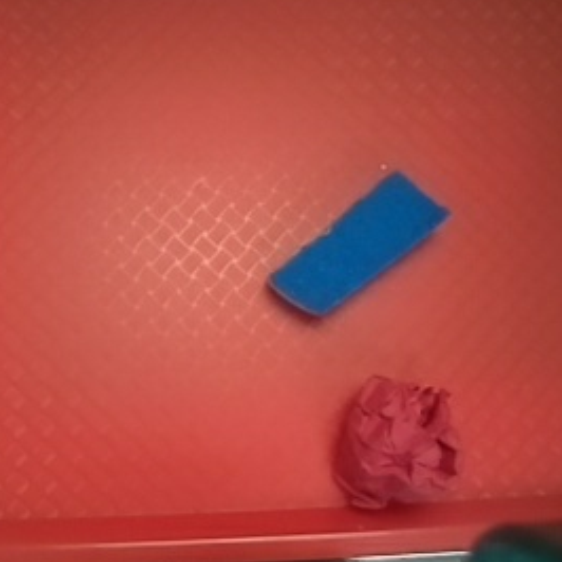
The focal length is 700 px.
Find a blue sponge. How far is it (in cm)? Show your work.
Location: (396, 216)
Endpoints: (294, 303), (424, 192)
Size in the image = √((424 - 294)² + (303 - 192)²) = 171 px
True size ≈ 7.1 cm
Distance = focal length · true size / size in the image = 700 · 7.1 / 171 = 29.1 cm
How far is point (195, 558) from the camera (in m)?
0.267
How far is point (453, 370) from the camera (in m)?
0.290
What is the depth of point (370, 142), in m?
0.296
